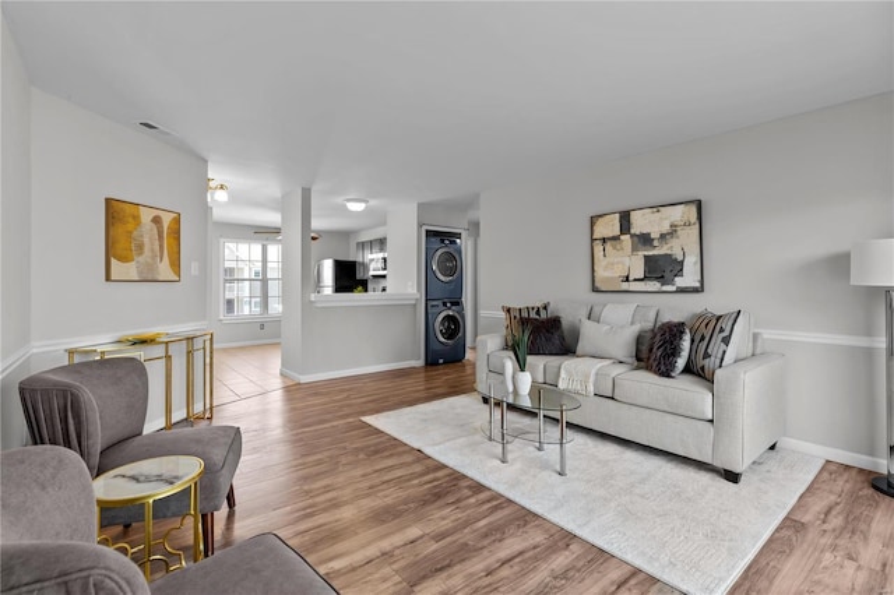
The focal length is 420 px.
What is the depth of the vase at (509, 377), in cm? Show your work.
Edge pixels: (508, 356), (509, 393)
True size: about 26.9 cm
Size in the image = sqrt((509 - 508)^2 + (393 - 356)^2) = 37 px
Depth = focal length * true size / size in the image = 420 * 26.9 / 37 = 305.4 cm
